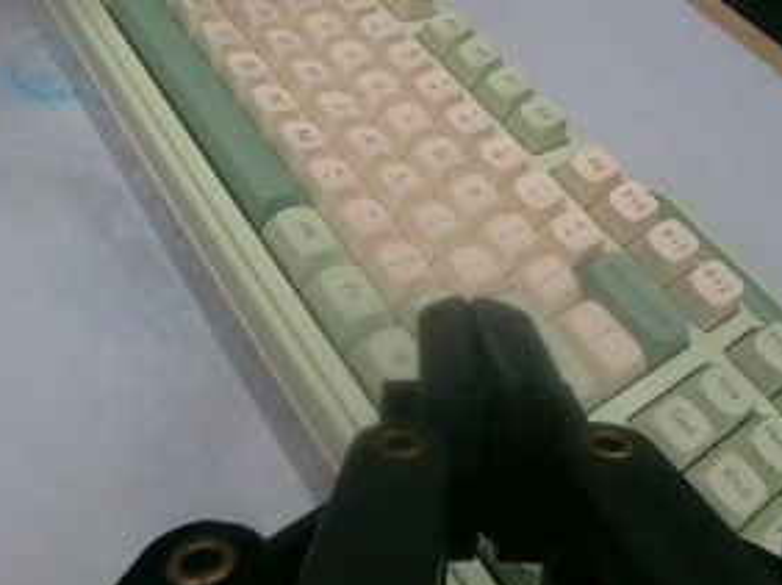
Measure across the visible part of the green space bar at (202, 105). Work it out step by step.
Actual size ≈ 1.8 cm
Endpoints: (180, 120), (226, 89)
Apparent size = √((226 - 180)² + (120 - 89)²) = 55 px
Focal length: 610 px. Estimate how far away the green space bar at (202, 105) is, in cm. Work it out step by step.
Distance from the camera = focal length · actual size / apparent size = 610 · 1.8 / 55 = 20.0 cm
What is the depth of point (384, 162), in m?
0.193
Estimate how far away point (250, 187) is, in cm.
17.4
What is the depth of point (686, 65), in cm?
36.0
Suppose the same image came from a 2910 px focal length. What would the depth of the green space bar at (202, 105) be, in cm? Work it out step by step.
Distance from the camera = focal length · actual size / apparent size = 2910 · 1.8 / 55 = 95.2 cm
